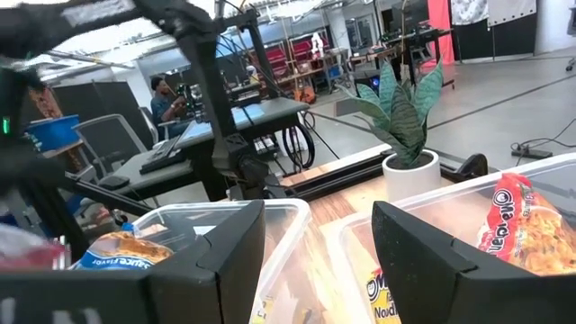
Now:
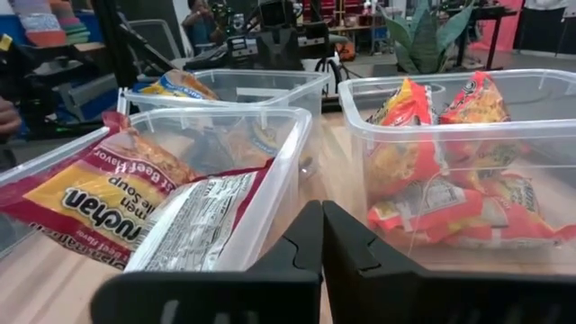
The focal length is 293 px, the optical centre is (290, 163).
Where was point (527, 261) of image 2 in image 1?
out of view
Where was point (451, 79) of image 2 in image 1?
[470, 191]
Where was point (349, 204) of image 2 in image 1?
out of view
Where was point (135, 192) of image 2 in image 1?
out of view
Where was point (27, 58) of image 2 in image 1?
out of view
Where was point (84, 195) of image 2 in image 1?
out of view
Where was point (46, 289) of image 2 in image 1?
out of view
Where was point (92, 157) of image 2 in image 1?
out of view
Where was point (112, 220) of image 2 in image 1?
out of view
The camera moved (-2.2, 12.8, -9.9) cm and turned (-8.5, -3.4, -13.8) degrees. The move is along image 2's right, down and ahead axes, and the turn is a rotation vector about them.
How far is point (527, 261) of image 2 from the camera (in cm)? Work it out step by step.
In image 1: out of view, so can't triangulate
Depth by eye ≈ 27.6 cm
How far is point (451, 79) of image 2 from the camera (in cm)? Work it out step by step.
In image 1: (470, 191)
Lens distortion: small
Without the rotation = (470, 191) rotated by (8.5, 3.4, 13.8) degrees = (485, 193)
Parallax in y = 193 − 79 = 114 px
Pixels from centre = 193 − 163 = 30 px
Depth = (focal length × move down − pixels from centre × move ahead) ÷ parallax = (293 × 12.8 − 30 × (-9.9)) ÷ 114 = (3750.4 − (-297)) ÷ 114 = 4047.4 ÷ 114 = 35.5 cm
